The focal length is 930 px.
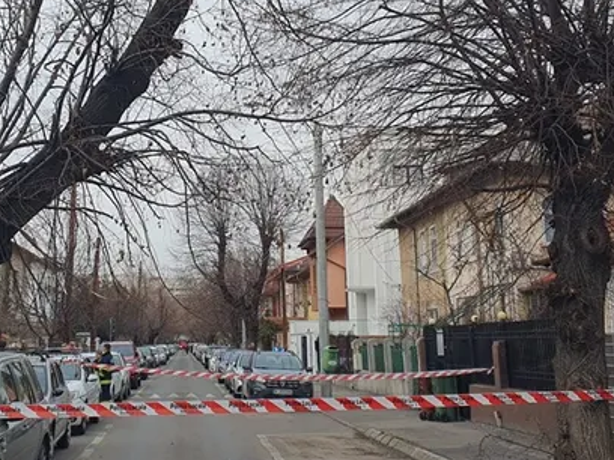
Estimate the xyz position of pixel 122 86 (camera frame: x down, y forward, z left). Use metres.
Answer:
(-1.84, 11.66, 2.36)

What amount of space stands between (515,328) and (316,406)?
8591mm

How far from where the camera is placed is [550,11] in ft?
32.7

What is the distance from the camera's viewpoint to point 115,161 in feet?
37.5

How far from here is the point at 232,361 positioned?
36106 millimetres

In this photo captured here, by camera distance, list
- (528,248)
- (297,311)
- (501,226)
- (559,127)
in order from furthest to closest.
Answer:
(297,311) → (528,248) → (501,226) → (559,127)

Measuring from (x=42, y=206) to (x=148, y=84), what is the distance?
2.08m

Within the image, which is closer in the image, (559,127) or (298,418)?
(559,127)

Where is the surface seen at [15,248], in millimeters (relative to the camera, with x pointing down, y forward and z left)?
(252, 11936, 3807)

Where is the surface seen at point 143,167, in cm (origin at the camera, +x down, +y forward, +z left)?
(-78, 1148, 204)

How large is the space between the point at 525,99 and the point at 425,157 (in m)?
1.27

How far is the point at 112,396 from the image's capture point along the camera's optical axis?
95.9ft

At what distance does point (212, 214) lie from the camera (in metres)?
12.2

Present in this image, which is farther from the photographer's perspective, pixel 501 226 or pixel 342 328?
pixel 342 328

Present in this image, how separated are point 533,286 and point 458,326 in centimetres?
265

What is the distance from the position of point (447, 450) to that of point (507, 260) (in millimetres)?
4298

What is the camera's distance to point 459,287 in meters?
30.5

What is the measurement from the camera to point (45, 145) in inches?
441

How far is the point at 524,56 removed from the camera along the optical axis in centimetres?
990

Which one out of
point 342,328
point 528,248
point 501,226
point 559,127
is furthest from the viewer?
point 342,328

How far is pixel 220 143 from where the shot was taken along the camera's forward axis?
11587 millimetres

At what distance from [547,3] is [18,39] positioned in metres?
6.21

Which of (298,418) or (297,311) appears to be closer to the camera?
(298,418)
